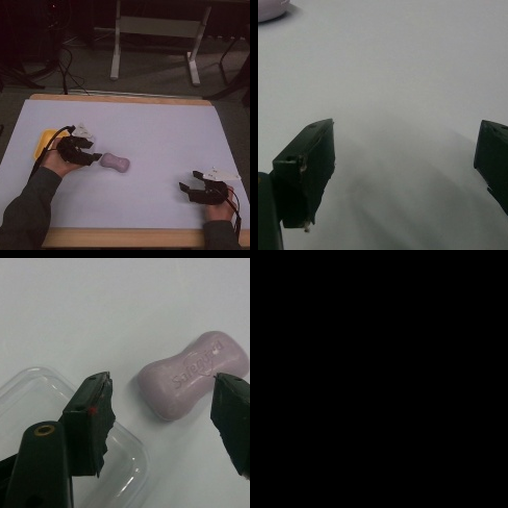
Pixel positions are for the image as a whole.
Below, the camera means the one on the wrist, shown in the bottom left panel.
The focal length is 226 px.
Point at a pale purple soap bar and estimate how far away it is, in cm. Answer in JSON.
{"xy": [193, 373], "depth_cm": 17.0}
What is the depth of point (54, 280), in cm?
25.5
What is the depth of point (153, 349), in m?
0.214
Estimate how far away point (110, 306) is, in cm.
23.7
